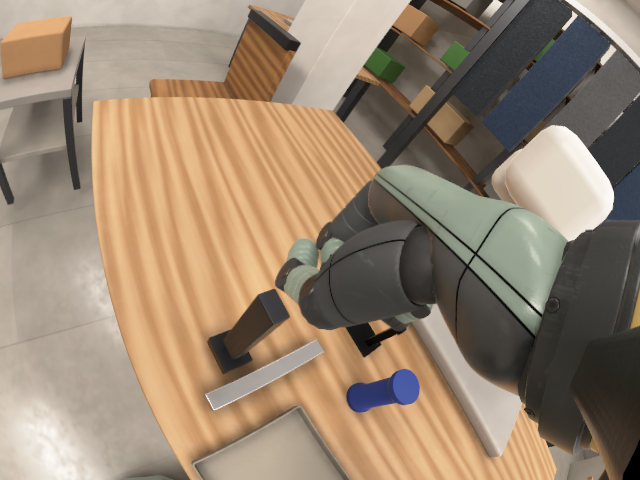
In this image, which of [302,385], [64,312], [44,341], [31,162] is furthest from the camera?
[31,162]

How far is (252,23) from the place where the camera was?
41.60 inches

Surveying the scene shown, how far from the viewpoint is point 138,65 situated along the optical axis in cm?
186.7

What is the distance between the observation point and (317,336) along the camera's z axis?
1.697 feet

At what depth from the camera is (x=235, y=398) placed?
1.167ft

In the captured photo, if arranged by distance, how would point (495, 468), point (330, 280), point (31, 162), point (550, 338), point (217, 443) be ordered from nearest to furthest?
point (550, 338)
point (330, 280)
point (217, 443)
point (495, 468)
point (31, 162)

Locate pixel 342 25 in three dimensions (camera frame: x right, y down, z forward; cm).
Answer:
(10.0, -94.9, 99.5)

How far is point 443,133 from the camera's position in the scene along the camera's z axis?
8.359 ft

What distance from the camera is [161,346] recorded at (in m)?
0.37

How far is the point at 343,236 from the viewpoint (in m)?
0.17

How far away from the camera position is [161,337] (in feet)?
1.23

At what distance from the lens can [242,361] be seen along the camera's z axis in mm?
395

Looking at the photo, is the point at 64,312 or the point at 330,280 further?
the point at 64,312

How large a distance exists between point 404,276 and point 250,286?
1.487 ft

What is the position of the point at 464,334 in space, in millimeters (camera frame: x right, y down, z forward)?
(40, 26, 69)

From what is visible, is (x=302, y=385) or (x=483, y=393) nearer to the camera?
(x=302, y=385)

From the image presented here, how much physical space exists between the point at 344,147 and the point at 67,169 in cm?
149.6

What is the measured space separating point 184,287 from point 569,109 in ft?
8.20

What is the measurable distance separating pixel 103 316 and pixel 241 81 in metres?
1.24

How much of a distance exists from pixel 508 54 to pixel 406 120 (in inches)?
54.89

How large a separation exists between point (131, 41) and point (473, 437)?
12.913ft

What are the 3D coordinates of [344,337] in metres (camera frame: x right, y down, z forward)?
(0.049, 0.197, 0.545)

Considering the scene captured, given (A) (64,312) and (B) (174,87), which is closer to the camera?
(A) (64,312)
